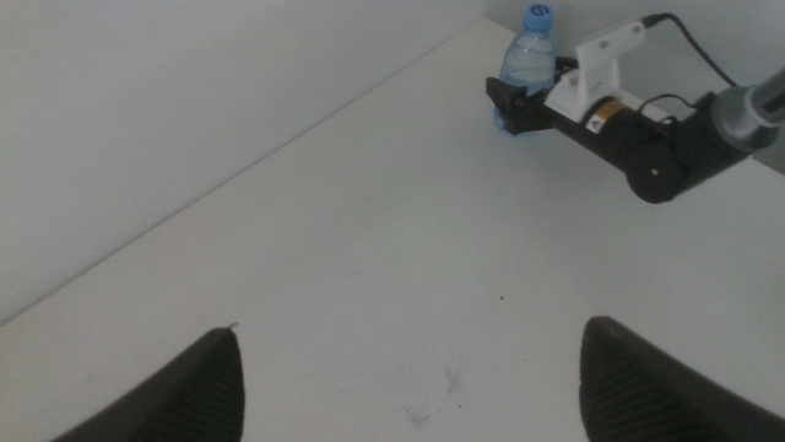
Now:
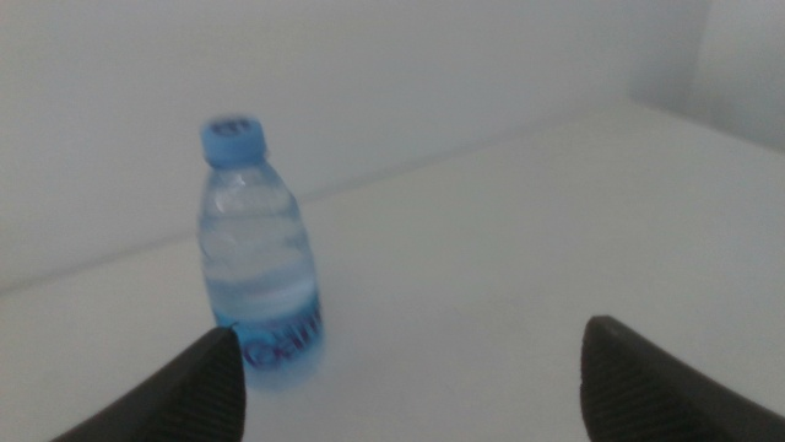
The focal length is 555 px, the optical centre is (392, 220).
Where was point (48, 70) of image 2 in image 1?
[17, 174]
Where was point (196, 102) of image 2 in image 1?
[134, 151]
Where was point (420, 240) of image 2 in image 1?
[332, 213]
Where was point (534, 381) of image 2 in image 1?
[419, 320]
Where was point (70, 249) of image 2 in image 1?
[68, 277]
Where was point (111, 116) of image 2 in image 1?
[72, 184]
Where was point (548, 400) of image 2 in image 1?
[428, 333]
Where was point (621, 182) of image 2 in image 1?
[475, 128]
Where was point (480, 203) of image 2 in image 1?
[372, 167]
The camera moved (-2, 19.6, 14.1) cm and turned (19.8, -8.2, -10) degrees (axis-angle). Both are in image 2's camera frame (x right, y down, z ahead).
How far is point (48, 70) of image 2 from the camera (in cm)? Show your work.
Match in image 1: (17, 174)
Lens distortion: small
Without the rotation = (17, 174) rotated by (-19.8, 8.2, 10) degrees = (116, 310)
Shift in y = 310 − 70 = 240 px
Pixels from centre = 310 − 220 = 90 px
Depth = (focal length × move down − pixels from centre × move ahead) / shift = (555 × 19.6 − 90 × 14.1) / 240 = (10878 − 1269) / 240 = 9609 / 240 = 40.0 cm
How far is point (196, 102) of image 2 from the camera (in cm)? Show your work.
Match in image 1: (134, 151)
Lens distortion: small
Without the rotation = (134, 151) rotated by (-19.8, 8.2, 10) degrees = (223, 308)
Shift in y = 308 − 102 = 206 px
Pixels from centre = 308 − 220 = 88 px
Depth = (focal length × move down − pixels from centre × move ahead) / shift = (555 × 19.6 − 88 × 14.1) / 206 = (10878 − 1240.8) / 206 = 9637.2 / 206 = 46.8 cm
